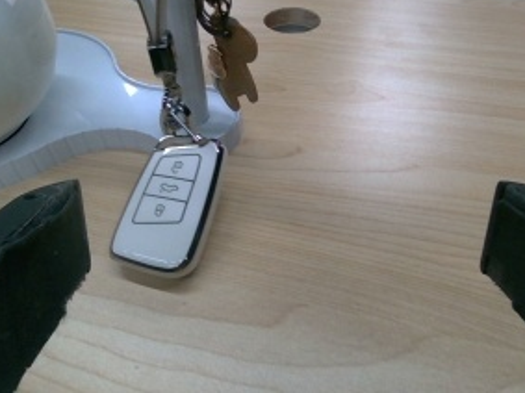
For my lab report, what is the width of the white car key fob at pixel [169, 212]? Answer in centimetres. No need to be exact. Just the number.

4

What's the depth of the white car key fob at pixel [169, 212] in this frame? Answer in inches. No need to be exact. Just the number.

7

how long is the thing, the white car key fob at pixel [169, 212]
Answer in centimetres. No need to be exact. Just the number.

6

